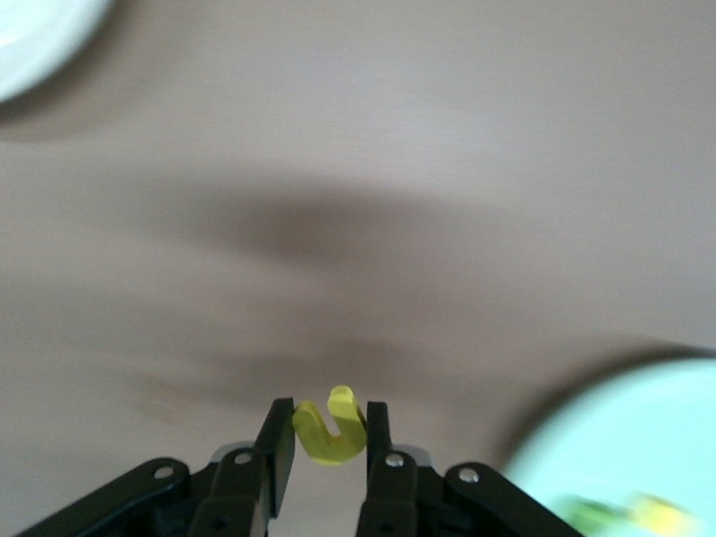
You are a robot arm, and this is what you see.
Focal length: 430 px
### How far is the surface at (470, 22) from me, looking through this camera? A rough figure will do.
19 cm

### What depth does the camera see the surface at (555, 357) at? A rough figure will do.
22 cm

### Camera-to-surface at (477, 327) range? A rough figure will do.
22 cm

